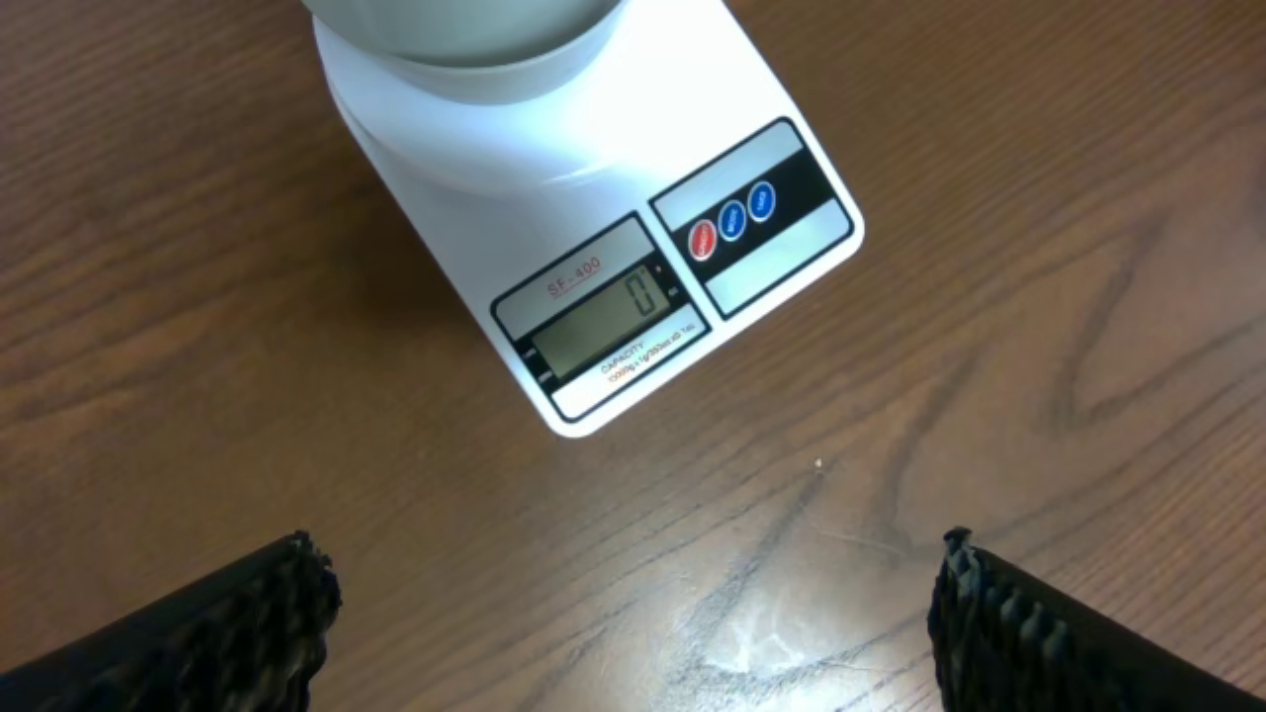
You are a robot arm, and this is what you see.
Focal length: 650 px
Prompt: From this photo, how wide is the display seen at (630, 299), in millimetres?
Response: The width of the display seen at (630, 299) is 19 mm.

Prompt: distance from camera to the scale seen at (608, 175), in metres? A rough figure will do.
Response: The scale seen at (608, 175) is at a depth of 0.25 m.

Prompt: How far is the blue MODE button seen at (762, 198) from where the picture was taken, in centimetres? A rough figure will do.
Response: Seen from the camera, the blue MODE button seen at (762, 198) lies at a depth of 25 cm.

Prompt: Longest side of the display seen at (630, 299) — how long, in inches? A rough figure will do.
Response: Lengthwise, the display seen at (630, 299) comes in at around 2 in.

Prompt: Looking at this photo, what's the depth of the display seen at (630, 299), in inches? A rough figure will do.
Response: Seen from the camera, the display seen at (630, 299) lies at a depth of 10 in.

